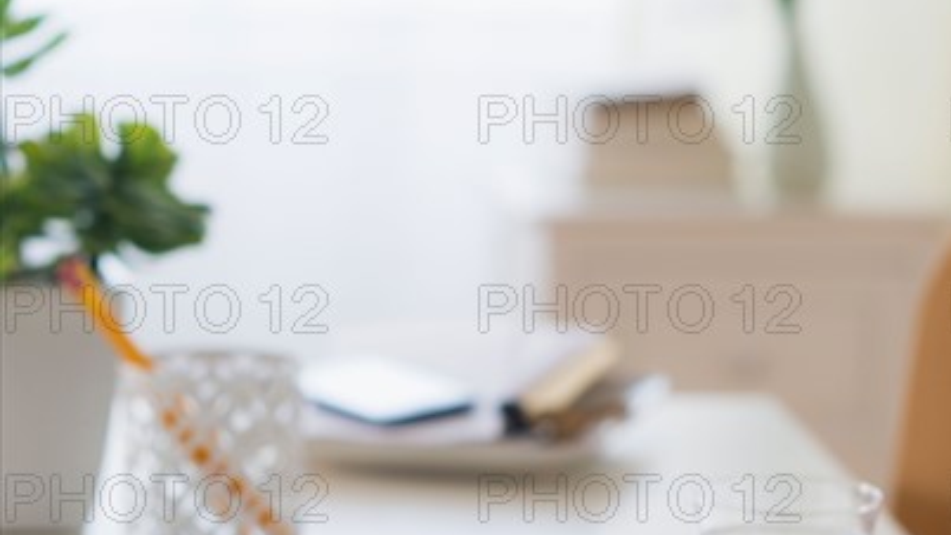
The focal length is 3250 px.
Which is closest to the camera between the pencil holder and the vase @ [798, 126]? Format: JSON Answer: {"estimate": "pencil holder"}
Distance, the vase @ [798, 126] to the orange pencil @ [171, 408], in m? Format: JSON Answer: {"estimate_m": 1.83}
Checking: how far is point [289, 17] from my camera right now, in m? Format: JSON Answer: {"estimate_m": 3.69}
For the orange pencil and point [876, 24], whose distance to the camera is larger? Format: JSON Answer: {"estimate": "point [876, 24]"}
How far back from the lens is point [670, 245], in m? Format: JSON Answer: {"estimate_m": 3.23}
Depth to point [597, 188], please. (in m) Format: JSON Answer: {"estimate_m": 3.43}
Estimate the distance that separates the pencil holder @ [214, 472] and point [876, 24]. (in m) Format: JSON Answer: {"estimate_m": 2.22}
